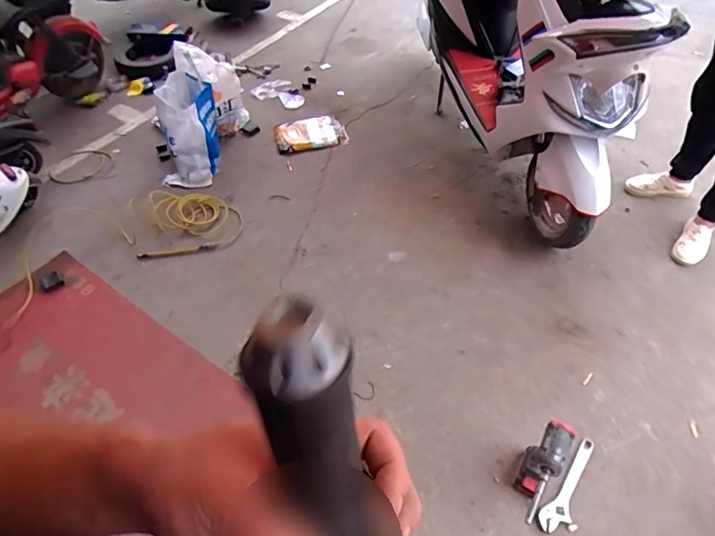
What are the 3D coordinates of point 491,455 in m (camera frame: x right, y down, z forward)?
(0.362, 0.506, 1.276)

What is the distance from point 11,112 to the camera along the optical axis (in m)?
1.556

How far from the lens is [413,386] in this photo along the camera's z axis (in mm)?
1404

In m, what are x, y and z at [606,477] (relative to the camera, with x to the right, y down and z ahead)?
(0.636, 0.535, 1.206)

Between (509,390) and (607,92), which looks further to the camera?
(509,390)

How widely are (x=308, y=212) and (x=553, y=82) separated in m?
0.935

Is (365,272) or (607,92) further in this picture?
(365,272)

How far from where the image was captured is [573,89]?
1141 millimetres

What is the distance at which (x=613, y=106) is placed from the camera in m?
1.173

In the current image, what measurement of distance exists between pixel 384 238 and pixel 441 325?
36.9cm

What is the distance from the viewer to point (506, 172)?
1.749 meters

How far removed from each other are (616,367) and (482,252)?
0.530 meters

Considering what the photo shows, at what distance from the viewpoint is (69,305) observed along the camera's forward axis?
144.0cm

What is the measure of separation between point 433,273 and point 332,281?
34.4cm

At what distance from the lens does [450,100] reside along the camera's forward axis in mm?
1883

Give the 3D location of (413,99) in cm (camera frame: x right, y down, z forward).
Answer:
(23.6, -70.7, 198.5)

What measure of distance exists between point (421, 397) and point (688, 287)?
0.887m

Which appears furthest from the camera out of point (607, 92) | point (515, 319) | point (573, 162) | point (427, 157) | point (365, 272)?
point (427, 157)

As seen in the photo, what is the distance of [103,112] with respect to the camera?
5.606 ft

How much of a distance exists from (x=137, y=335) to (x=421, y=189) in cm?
109.0

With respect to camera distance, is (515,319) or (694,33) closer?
(515,319)

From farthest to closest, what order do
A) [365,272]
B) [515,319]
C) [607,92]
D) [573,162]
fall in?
[365,272] → [515,319] → [573,162] → [607,92]

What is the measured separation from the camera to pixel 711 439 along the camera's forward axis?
1229 millimetres
